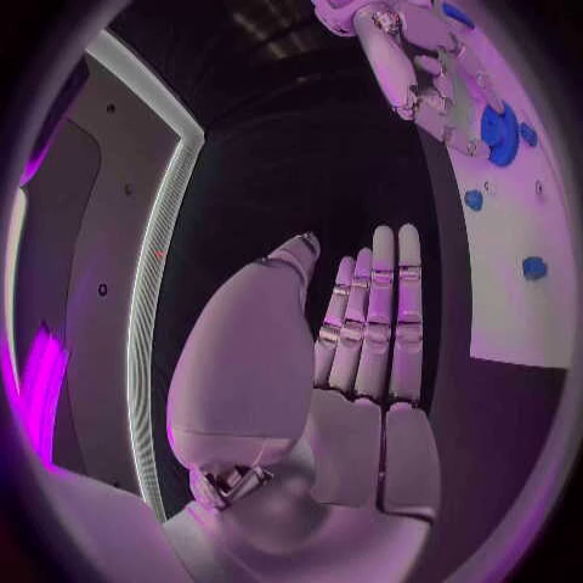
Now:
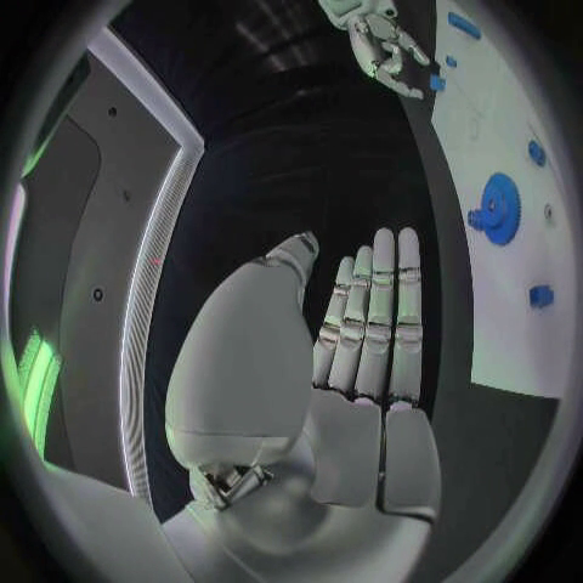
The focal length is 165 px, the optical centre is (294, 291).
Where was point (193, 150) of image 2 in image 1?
[193, 141]
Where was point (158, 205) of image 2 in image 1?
[159, 198]
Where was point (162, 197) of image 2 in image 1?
[163, 190]
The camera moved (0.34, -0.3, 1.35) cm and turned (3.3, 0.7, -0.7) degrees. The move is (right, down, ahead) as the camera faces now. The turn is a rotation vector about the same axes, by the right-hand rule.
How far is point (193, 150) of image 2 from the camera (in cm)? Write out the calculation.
Same point in image 1: (193, 141)
Lens distortion: too large to triangulate
Estimated depth ≈ 110.5 cm
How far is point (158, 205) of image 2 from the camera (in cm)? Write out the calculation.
Same point in image 1: (159, 198)
Lens distortion: too large to triangulate
Estimated depth ≈ 87.7 cm
